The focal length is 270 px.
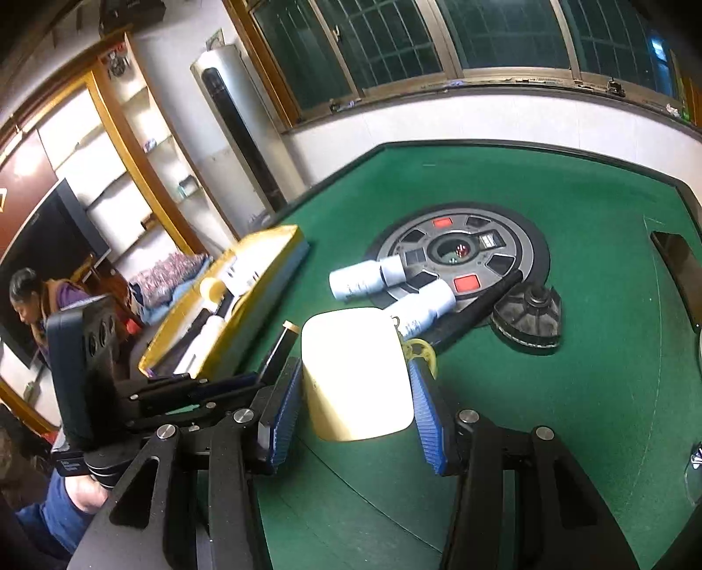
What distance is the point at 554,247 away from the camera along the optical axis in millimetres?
233

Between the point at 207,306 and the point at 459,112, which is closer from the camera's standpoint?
the point at 207,306

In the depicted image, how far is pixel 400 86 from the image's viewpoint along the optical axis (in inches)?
44.37

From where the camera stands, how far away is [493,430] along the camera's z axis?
0.064 meters

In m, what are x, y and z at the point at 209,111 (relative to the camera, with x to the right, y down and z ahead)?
(-1.020, -1.324, 1.371)

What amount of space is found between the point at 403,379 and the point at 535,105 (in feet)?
4.092

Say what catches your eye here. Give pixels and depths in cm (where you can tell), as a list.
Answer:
- cream case [356,373]: 10.5 cm
- green table [592,351]

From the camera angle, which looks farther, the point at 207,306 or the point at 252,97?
the point at 252,97

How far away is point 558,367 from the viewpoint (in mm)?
156

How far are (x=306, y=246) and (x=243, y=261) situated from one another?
0.455ft

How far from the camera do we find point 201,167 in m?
1.584

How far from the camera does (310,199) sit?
572mm

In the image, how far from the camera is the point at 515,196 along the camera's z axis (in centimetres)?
32.2

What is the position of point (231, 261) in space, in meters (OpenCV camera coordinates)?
(-0.229, -0.069, 0.466)

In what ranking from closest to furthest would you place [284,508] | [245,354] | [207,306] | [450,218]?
1. [284,508]
2. [245,354]
3. [450,218]
4. [207,306]

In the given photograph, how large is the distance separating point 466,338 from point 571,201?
0.279 m

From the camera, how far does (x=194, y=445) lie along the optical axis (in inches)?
2.38

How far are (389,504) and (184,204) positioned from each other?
204.9 centimetres
